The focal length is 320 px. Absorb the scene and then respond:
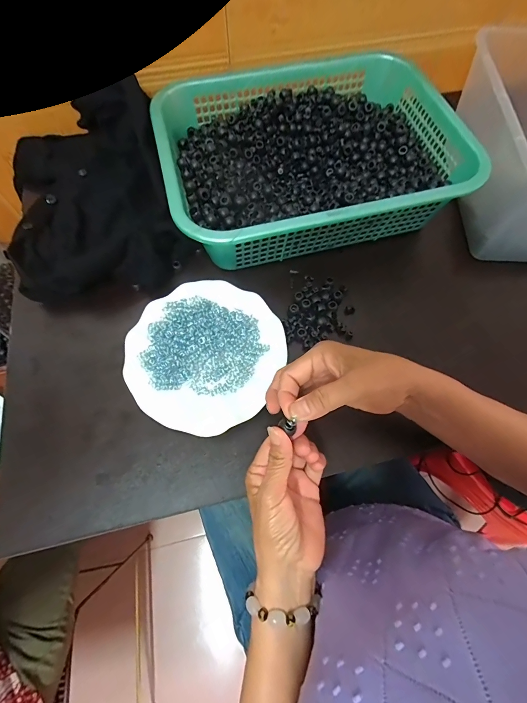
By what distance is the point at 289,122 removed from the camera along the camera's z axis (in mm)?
479

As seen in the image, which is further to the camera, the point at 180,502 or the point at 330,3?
the point at 330,3

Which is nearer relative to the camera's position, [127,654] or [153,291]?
[153,291]

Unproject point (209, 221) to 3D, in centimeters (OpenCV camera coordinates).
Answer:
(-6.5, -15.8, 38.5)

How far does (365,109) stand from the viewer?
0.468m

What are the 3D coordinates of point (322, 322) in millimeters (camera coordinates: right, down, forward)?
(75, -36, 404)

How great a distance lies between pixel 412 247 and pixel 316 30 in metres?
0.373

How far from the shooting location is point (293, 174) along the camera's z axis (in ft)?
1.612

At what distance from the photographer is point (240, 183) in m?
0.429

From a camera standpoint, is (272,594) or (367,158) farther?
(367,158)

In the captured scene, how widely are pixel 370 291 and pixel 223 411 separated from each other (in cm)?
40.3

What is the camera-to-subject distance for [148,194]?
414mm

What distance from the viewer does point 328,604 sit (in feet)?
0.793

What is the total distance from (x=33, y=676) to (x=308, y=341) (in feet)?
2.268

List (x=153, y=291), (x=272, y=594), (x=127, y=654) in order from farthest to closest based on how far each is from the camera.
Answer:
(x=127, y=654) → (x=153, y=291) → (x=272, y=594)

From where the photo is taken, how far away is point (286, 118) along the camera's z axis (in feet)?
1.579

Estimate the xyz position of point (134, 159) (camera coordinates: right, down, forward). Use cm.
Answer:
(-17.2, -25.7, 42.6)

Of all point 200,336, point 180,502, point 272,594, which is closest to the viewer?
point 272,594

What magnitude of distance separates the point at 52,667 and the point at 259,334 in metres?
0.676

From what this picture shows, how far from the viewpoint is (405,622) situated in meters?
0.195

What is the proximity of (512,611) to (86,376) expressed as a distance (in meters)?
0.424

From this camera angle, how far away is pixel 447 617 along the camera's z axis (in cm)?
18.6

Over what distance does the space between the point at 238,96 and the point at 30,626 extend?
35.29 inches
